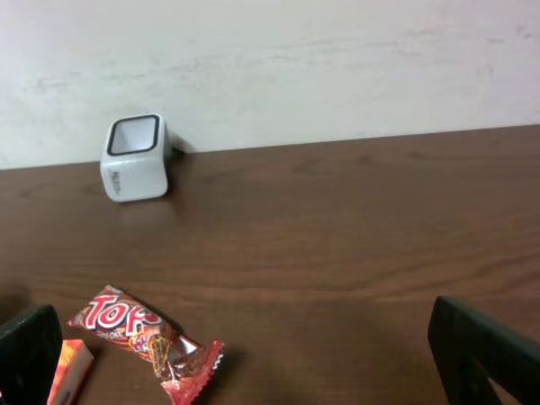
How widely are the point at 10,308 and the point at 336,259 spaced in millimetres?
320

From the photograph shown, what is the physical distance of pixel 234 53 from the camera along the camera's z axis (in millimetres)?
524

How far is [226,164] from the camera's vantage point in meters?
0.548

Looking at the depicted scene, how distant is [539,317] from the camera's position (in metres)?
0.280

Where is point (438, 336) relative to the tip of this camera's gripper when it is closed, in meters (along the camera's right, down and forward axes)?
(0.050, -0.001, 0.001)

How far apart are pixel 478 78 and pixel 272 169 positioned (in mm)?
311

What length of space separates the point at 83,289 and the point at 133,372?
0.400ft

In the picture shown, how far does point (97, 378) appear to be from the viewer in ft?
0.870

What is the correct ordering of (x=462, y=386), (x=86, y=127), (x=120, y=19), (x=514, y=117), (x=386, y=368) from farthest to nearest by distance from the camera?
(x=86, y=127)
(x=514, y=117)
(x=120, y=19)
(x=386, y=368)
(x=462, y=386)

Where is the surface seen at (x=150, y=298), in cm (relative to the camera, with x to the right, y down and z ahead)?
(-11.2, 8.9, 33.0)

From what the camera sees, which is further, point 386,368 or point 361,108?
point 361,108

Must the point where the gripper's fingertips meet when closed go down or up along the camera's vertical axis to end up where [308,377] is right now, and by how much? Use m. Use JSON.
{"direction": "down", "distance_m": 0.086}

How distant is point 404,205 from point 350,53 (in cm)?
23.7

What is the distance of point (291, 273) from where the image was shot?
34.2 centimetres

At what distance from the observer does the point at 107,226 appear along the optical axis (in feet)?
1.442

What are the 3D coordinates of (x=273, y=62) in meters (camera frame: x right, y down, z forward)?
(0.005, -0.202, 0.527)

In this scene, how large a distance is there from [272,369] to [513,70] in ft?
1.683

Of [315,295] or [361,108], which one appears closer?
[315,295]

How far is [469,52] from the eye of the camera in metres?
0.511

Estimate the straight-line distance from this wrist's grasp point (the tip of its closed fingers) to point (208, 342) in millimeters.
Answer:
209

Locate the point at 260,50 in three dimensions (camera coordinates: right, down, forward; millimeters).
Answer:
(-15, -218, 520)

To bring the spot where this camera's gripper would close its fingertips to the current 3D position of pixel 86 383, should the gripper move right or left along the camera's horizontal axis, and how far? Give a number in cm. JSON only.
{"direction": "left", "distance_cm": 13.0}

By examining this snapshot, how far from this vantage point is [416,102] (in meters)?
0.547

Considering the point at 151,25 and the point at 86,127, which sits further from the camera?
the point at 86,127

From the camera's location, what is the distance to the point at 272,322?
0.971 feet

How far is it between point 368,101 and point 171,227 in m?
0.339

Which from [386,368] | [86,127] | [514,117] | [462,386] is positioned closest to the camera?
[462,386]
